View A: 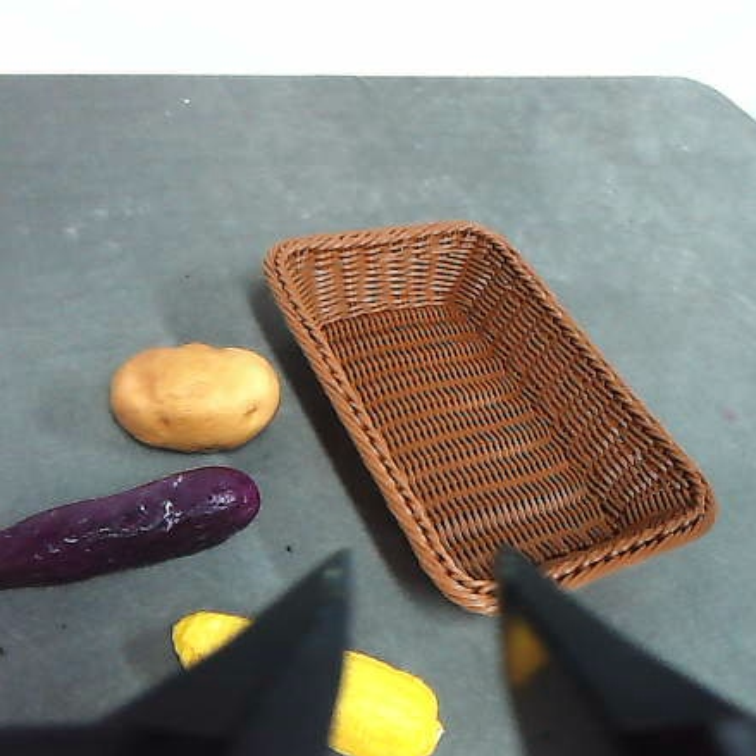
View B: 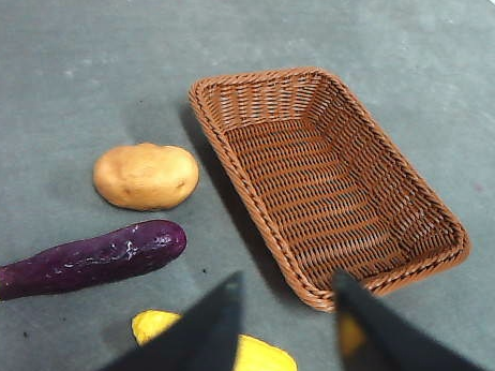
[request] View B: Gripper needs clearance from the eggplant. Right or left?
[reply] Right.
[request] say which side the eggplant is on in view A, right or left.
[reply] Left.
